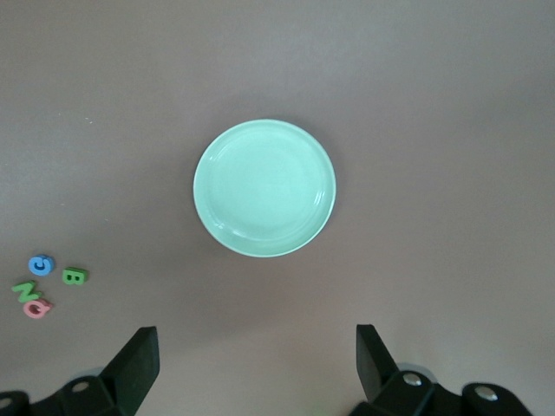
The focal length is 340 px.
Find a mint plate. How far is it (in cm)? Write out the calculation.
Location: (264, 187)
Opposite edges: (215, 238), (314, 139)
Span in the image = √((314 - 215)² + (238 - 139)²) = 140 px
Real span ≈ 19.8 cm
Depth = focal length · real span / span in the image = 340 · 19.8 / 140 = 48.1 cm
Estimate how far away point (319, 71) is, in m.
0.45
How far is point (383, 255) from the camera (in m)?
0.53
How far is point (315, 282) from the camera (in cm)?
54.3
